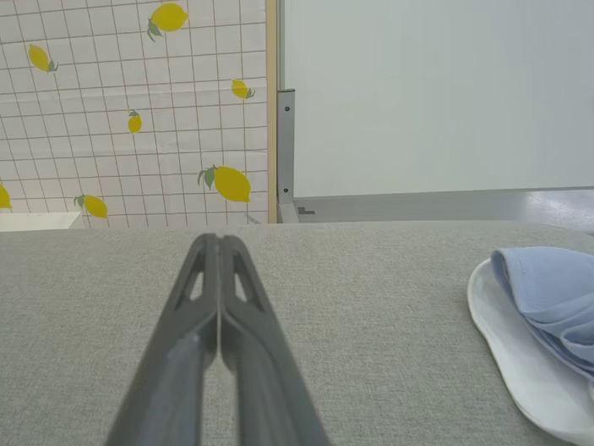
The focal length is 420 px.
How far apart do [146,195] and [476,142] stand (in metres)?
0.807

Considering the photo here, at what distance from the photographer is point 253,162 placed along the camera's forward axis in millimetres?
912

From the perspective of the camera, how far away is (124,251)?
0.390 meters

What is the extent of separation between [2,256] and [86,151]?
548 mm

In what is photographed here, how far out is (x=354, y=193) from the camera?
1154 mm

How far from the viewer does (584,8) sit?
99.7 cm

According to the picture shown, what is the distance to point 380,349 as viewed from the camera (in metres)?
0.293

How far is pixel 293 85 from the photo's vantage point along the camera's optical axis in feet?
3.267

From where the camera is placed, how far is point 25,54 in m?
0.742

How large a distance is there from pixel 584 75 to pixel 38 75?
1.205 m

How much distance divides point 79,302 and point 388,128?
90.8 centimetres

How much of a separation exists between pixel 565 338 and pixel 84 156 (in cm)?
87.8

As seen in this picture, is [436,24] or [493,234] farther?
[436,24]

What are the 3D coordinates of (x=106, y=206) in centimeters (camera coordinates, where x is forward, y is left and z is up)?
(92.3, 44.4, 3.6)

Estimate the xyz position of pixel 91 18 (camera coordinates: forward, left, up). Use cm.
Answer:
(73.2, 39.1, 39.9)

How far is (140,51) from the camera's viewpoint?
77.4 centimetres

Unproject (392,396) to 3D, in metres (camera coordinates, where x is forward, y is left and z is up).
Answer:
(0.260, -0.053, -0.099)

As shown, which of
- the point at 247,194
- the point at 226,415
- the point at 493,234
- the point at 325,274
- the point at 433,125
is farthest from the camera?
the point at 433,125

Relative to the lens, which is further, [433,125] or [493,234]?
[433,125]

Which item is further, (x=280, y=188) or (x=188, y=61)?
(x=280, y=188)

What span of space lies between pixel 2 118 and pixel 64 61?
20.3 cm

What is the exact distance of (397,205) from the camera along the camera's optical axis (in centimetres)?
119.6

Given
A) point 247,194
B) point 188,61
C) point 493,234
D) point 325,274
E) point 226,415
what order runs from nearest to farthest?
point 226,415
point 325,274
point 493,234
point 188,61
point 247,194
